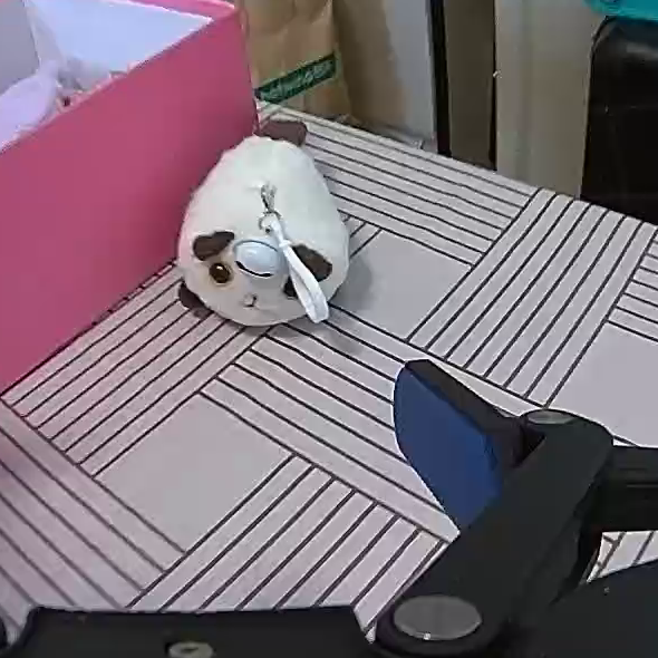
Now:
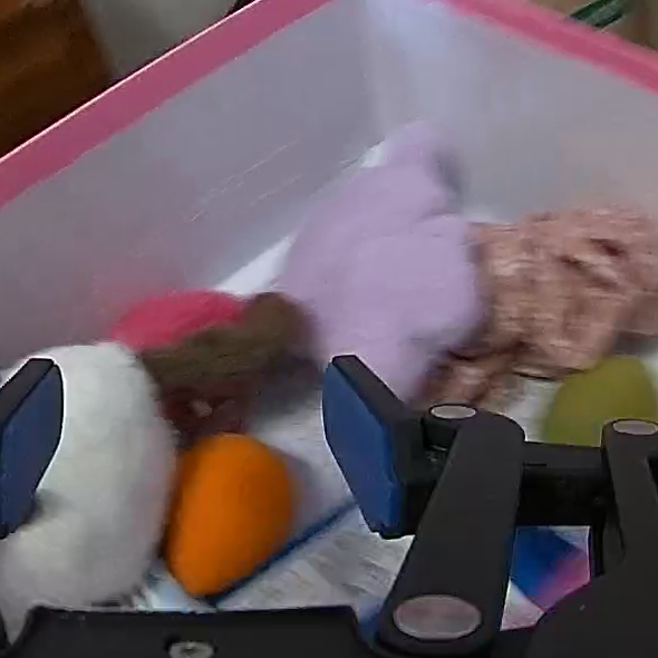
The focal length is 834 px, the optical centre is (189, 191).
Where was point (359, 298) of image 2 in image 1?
[1, 125]
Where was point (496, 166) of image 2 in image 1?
[100, 81]
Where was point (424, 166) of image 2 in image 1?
[50, 76]
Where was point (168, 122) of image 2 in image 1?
out of view
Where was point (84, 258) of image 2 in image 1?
out of view
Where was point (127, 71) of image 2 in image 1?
out of view
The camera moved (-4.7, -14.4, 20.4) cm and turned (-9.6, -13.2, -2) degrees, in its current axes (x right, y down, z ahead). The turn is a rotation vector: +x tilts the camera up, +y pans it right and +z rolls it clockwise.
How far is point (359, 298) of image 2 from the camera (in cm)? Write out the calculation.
Same point in image 1: (1, 125)
Lens distortion: small
Corrected for the turn = (1, 125) rotated by (9.6, 13.2, 2) degrees = (199, -19)
Disparity in y = -19 - 298 = -317 px
Pixels from centre = -19 - 191 = -210 px
Depth = (focal length × move down - pixels from centre × move ahead) / disparity = (834 × (-14.4) - (-210) × 20.4) / (-317) = (-12009.6 - (-4284)) / (-317) = -7725.6 / (-317) = 24.4 cm
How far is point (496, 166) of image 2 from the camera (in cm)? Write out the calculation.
Same point in image 1: (100, 81)
Lens distortion: too large to triangulate
Depth ≈ 28.8 cm
